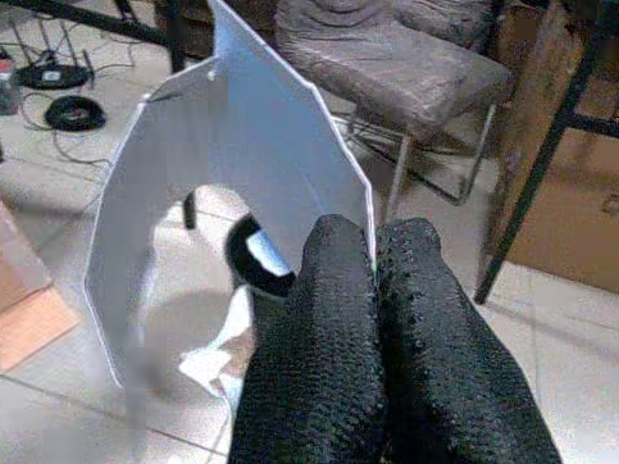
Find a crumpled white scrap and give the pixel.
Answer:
(222, 364)

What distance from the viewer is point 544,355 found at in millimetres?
1093

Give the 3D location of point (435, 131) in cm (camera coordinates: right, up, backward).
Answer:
(25.3, 20.4, -103.4)

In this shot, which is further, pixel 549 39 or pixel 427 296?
pixel 549 39

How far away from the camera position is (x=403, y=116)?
100.4 cm

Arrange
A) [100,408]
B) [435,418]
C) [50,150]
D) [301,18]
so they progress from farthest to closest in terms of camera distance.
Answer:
1. [50,150]
2. [301,18]
3. [100,408]
4. [435,418]

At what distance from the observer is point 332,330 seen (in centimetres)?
6.6

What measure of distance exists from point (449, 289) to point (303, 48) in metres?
1.17

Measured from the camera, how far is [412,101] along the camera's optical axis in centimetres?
100.2

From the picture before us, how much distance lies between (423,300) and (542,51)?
1.53 meters

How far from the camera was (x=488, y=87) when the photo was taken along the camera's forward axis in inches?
44.71

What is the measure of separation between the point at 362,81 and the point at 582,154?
48.5cm

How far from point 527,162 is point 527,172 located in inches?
1.00

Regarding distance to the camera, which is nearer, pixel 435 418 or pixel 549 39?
pixel 435 418

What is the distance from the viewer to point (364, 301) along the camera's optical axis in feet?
0.24

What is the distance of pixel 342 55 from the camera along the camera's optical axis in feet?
3.74

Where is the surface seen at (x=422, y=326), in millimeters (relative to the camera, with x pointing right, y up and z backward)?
(14, -11, -63)

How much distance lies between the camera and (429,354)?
0.06 metres
